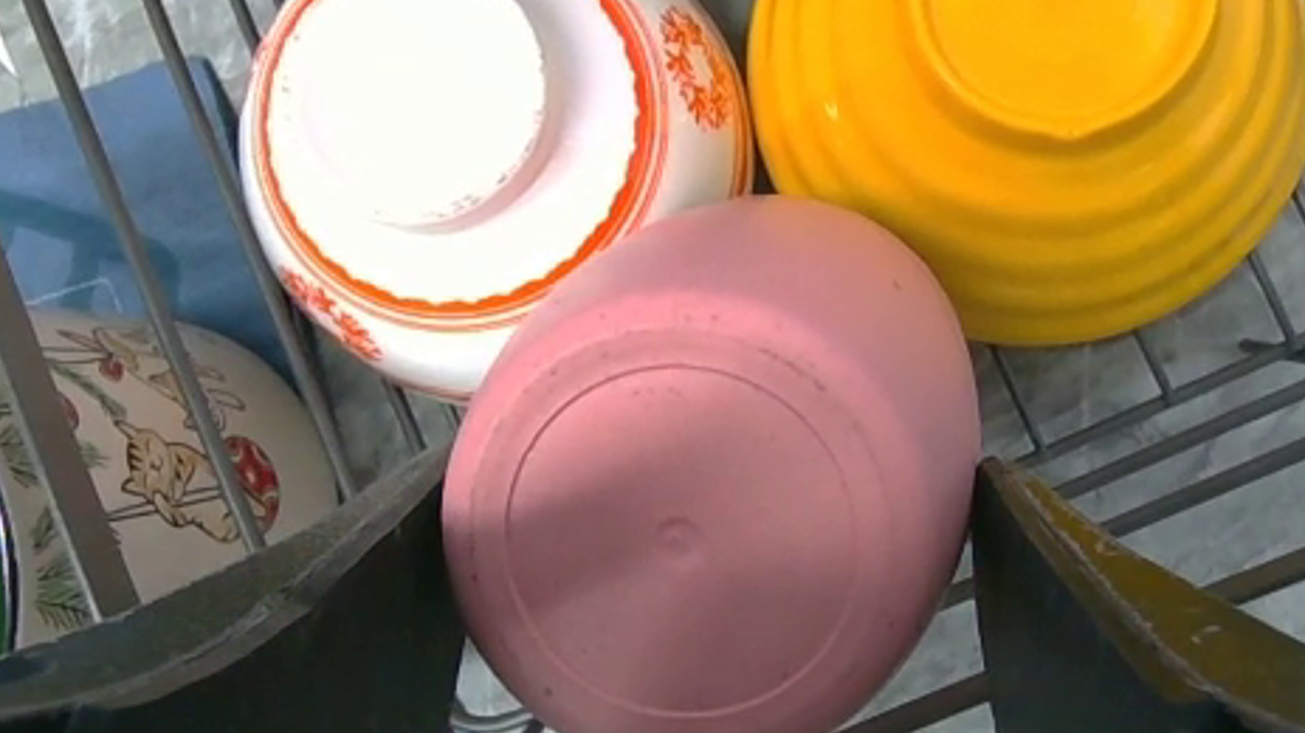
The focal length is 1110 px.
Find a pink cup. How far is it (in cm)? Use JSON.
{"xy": [720, 441], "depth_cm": 11.5}
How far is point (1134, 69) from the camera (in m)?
0.200
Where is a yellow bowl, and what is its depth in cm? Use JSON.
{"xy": [1035, 38], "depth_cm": 20.2}
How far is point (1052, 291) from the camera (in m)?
0.227
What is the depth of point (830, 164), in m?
0.231
